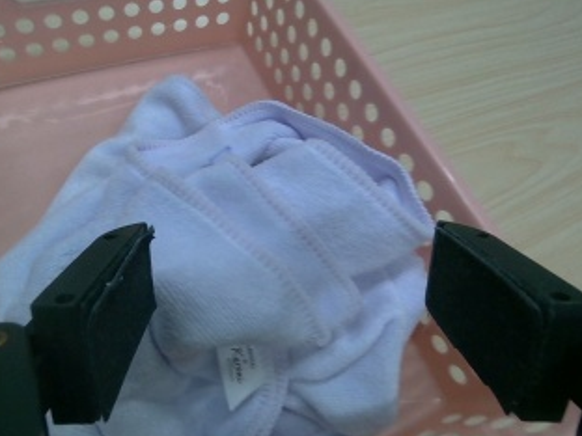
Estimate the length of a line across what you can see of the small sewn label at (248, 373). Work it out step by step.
True size ≈ 1.8 cm
Opposite edges: (223, 378), (271, 369)
Size in the image = sqrt((271 - 223)^2 + (378 - 369)^2) = 49 px
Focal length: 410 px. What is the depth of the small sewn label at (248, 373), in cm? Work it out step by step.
Depth = focal length * true size / size in the image = 410 * 1.8 / 49 = 15.1 cm
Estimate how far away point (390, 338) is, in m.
0.161
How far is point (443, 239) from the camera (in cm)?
9.2
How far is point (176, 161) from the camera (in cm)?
17.8
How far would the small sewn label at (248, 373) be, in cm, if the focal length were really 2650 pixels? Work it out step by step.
Depth = focal length * true size / size in the image = 2650 * 1.8 / 49 = 97.3 cm
